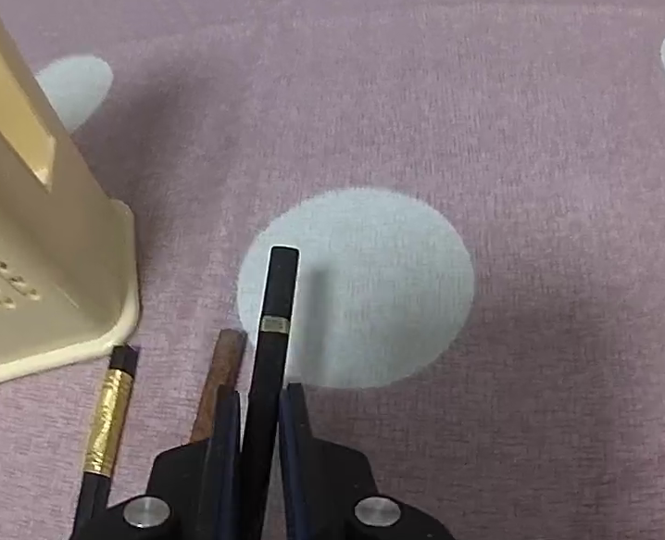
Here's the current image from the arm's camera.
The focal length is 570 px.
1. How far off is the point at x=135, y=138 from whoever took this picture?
about 22.3 centimeters
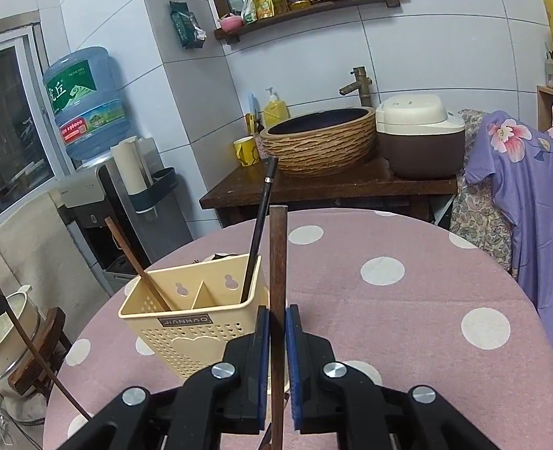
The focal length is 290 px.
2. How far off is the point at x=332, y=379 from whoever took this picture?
about 6.9 centimeters
